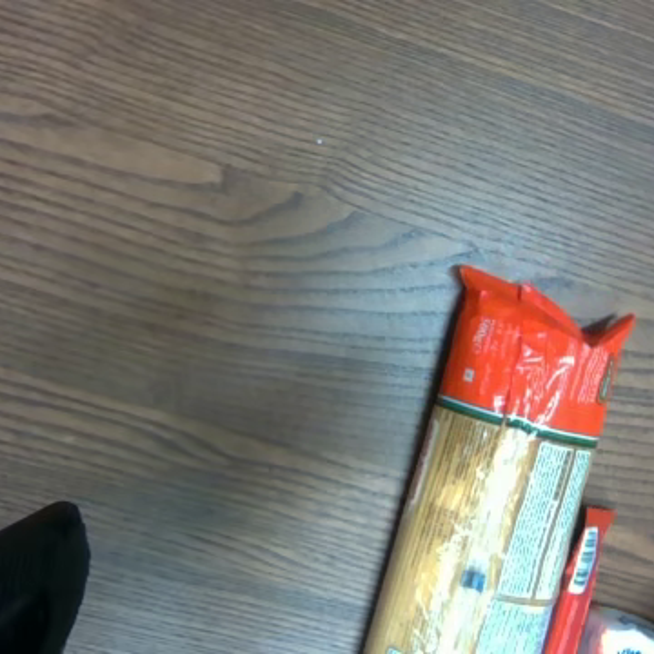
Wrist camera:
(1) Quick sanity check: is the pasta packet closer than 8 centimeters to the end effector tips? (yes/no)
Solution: no
